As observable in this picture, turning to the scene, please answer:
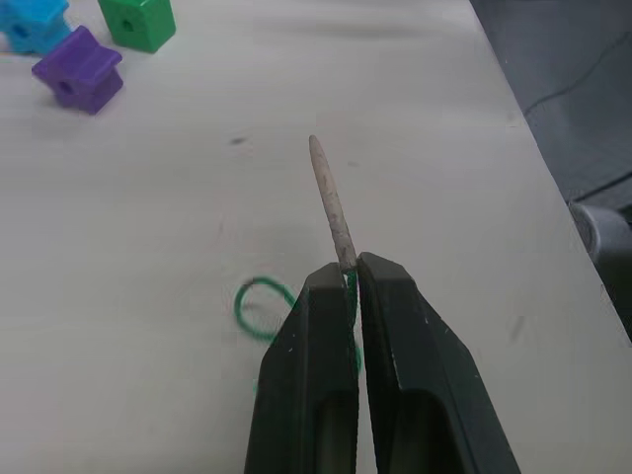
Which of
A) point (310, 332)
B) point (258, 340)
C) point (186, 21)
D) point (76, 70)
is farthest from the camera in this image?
point (186, 21)

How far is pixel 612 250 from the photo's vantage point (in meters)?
0.30

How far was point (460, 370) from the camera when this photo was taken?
0.210 feet

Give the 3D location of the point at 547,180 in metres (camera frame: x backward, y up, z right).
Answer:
(-0.199, 0.029, 0.121)

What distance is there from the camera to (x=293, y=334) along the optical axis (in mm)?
71

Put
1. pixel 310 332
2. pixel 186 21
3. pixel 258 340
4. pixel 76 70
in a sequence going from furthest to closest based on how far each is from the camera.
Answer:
pixel 186 21 > pixel 76 70 > pixel 258 340 > pixel 310 332

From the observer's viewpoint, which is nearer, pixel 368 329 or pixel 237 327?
pixel 368 329

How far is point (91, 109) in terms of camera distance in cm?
19.8

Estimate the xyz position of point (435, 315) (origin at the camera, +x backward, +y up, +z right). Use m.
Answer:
(-0.074, -0.015, 0.023)

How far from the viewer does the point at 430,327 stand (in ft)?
0.23

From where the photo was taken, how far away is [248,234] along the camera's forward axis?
0.16m

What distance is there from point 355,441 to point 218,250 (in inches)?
4.30

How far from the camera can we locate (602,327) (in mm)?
153

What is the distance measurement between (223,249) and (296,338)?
0.315ft

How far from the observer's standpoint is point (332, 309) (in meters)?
0.07

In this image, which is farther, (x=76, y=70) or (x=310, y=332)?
(x=76, y=70)

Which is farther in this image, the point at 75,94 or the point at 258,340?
the point at 75,94

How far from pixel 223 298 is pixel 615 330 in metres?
0.15

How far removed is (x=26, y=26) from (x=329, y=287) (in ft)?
0.79

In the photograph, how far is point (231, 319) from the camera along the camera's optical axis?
0.14 metres

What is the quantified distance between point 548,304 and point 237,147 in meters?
0.16

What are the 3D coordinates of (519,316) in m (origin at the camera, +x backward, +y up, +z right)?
(-0.153, -0.032, 0.082)
